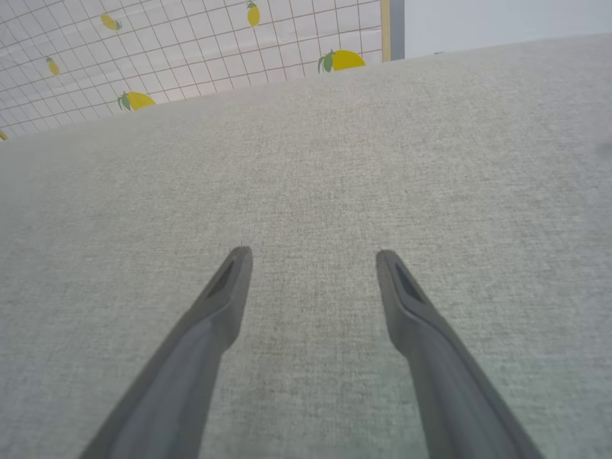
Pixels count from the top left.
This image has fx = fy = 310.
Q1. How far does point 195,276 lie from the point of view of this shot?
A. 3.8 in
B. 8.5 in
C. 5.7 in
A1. C

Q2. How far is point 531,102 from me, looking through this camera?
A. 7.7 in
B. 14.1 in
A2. A

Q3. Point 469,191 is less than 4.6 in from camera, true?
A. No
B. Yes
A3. A

